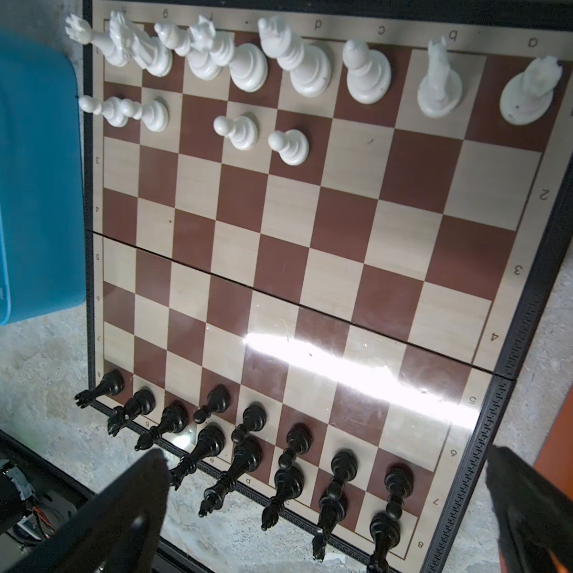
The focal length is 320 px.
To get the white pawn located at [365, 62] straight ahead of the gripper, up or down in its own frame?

up

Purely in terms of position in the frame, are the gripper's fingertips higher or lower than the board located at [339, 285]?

lower

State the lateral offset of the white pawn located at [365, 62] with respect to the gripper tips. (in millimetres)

right: 17 millimetres

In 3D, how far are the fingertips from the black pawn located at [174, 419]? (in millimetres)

174 millimetres

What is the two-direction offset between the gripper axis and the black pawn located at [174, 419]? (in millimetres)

left: 104 millimetres; down: 95 millimetres

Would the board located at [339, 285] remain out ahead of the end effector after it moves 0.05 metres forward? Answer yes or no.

yes

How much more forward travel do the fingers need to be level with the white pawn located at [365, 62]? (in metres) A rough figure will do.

0.09 metres

